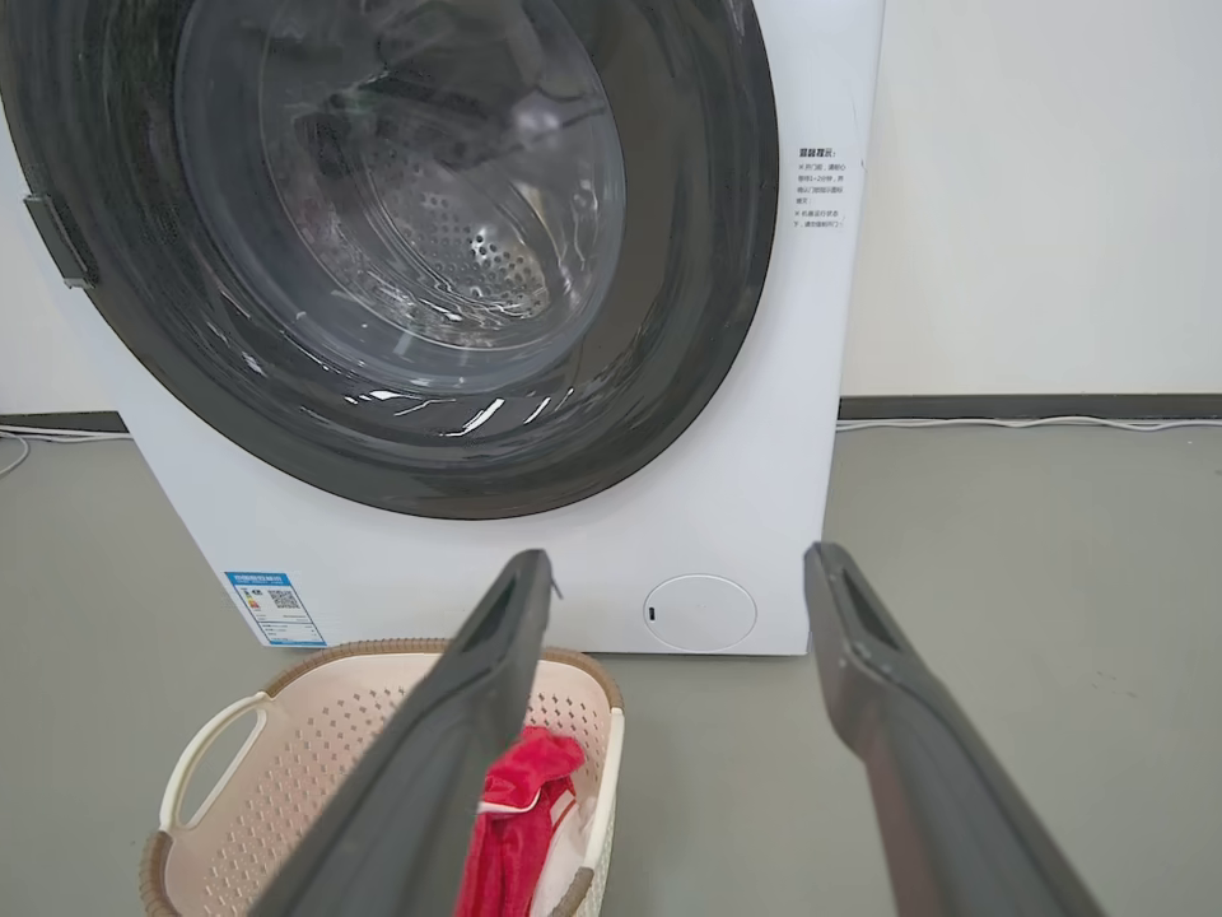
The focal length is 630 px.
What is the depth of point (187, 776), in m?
0.427
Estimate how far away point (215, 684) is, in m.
0.718
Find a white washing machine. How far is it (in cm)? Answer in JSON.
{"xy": [449, 227], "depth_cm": 48.8}
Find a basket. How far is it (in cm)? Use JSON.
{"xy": [326, 704], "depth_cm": 54.9}
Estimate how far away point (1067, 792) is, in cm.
55.2
